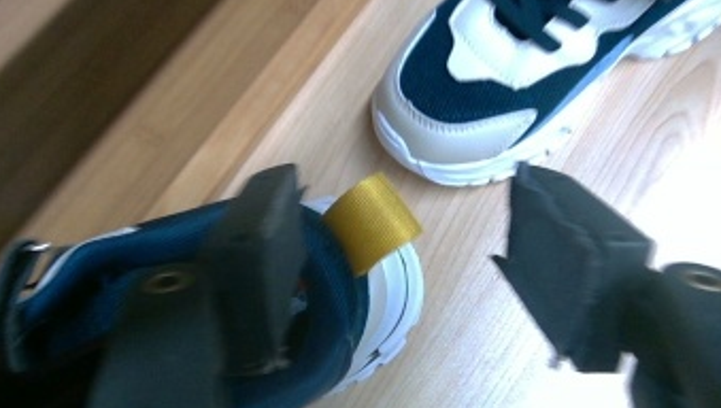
Relative to the camera, is the point at (213, 45) farther off than the point at (590, 215)?
A: No
B: Yes
B

Quick check: how far is the point at (590, 215) from the point at (43, 162)?
A: 27.8 centimetres
B: 13.4 centimetres
C: 6.4 centimetres
D: 57.7 centimetres
A

Find which of the point at (420, 217) and the point at (383, 1) lies farther from the camera.
A: the point at (420, 217)
B: the point at (383, 1)
B

which one closer to camera, the point at (111, 137) or the point at (498, 360)?
A: the point at (498, 360)
B: the point at (111, 137)
A

